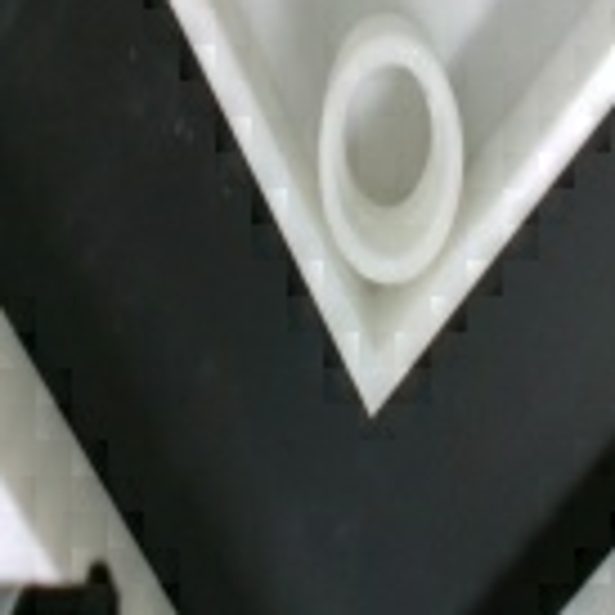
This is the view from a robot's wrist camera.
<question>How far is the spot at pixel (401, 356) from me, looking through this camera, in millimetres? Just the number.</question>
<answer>159</answer>
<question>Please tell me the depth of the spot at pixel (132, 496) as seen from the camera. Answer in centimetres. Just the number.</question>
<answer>20.4</answer>
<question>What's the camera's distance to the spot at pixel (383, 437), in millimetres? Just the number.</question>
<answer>198</answer>
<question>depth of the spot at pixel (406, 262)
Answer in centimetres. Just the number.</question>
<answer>15.5</answer>
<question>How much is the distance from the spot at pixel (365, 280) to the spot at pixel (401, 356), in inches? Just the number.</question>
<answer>0.6</answer>
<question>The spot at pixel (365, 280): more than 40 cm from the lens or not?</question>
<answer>Nope</answer>
